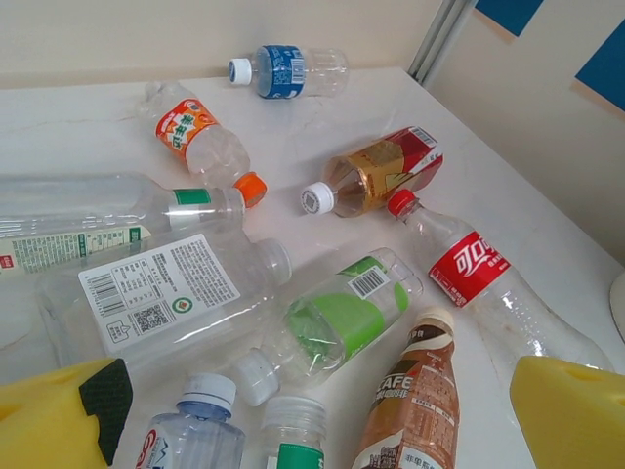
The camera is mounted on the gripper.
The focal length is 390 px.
Which way the brown coffee-labelled bottle at (415,415) moves to reach the white printed label at (161,293), left or right in the image: left.
Horizontal move in the image needed to bring the white printed label at (161,293) to the red-labelled cola bottle at (474,269): right.
Toward the brown coffee-labelled bottle at (415,415), the red-labelled cola bottle at (474,269) must move in the image in this vertical direction: down.
The answer for where the brown coffee-labelled bottle at (415,415) is vertically in the image relative to the white printed label at (161,293) is down.
